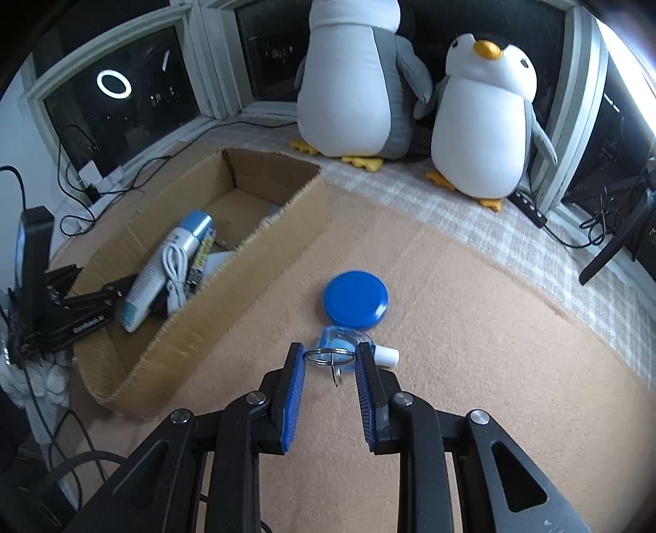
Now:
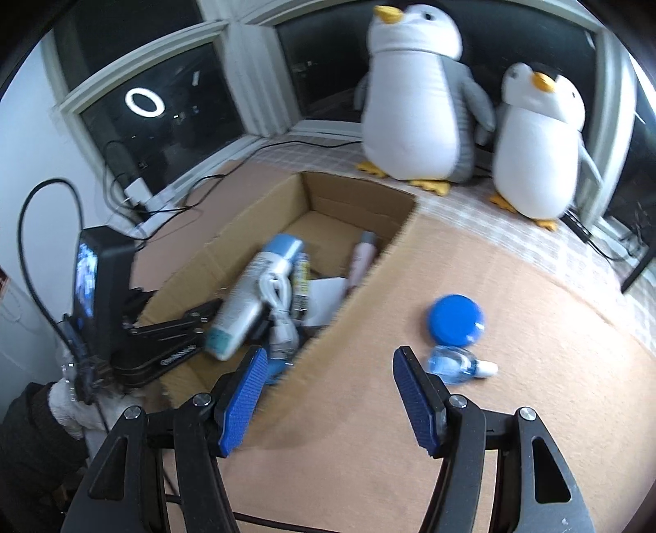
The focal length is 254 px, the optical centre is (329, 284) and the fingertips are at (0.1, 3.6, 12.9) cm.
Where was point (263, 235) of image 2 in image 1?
[183, 212]
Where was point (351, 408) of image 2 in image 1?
[237, 386]
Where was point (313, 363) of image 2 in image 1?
[191, 334]
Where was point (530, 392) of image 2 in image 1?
[447, 388]
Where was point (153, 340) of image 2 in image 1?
[72, 310]
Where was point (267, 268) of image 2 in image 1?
[173, 243]
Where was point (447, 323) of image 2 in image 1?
[344, 302]
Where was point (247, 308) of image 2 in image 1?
[151, 281]
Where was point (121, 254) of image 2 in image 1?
[42, 230]
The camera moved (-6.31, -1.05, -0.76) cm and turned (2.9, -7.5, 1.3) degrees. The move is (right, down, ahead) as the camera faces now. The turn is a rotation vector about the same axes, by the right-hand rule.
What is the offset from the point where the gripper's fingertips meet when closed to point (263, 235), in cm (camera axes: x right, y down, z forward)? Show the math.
In image 1: (183, 212)
Lens distortion: too large to triangulate
Estimated depth ≈ 29.4 cm
Right of the camera ≈ -7.9 cm
Down from the camera ≈ -6.0 cm
Offset = (right, down, depth) - fingertips = (-7.9, -6.0, 29.4) - (0.1, 3.6, 12.9) = (-8.0, -9.6, 16.5) cm
Between the fingers? no
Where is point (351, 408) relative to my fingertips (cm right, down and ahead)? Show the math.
In image 1: (237, 386)
Lens distortion: too large to triangulate
Estimated depth ≈ 18.3 cm
Right of the camera ≈ 1.8 cm
Down from the camera ≈ 9.7 cm
Offset = (right, down, depth) - fingertips = (1.8, 9.7, 18.3) - (0.1, 3.6, 12.9) = (1.7, 6.1, 5.4) cm
Between the fingers? no
